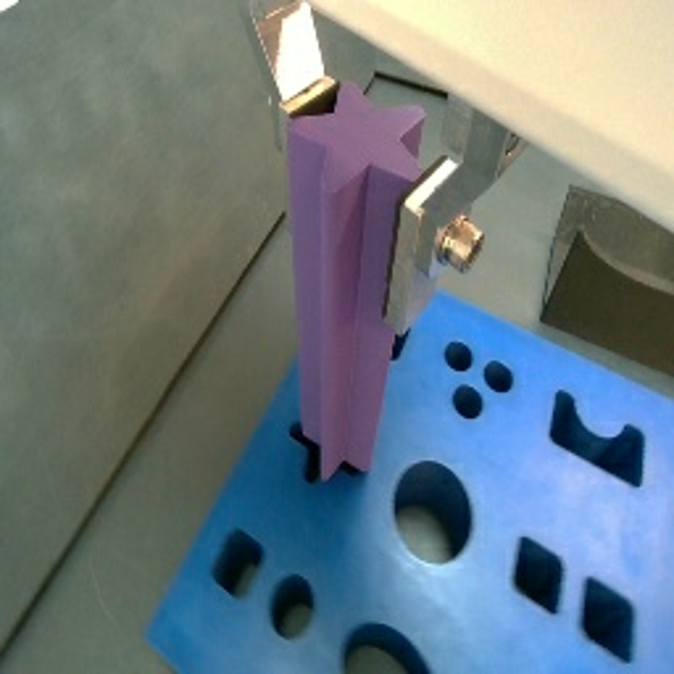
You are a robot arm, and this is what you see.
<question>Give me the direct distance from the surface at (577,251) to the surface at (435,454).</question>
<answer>17 centimetres.</answer>
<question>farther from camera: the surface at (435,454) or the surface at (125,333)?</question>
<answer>The surface at (125,333).</answer>
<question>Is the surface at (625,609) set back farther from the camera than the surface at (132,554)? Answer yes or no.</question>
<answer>No.</answer>
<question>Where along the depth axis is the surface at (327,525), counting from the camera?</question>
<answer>22 centimetres.</answer>
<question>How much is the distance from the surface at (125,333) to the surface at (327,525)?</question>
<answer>19 centimetres.</answer>
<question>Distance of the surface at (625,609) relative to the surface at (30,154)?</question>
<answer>40 centimetres.</answer>
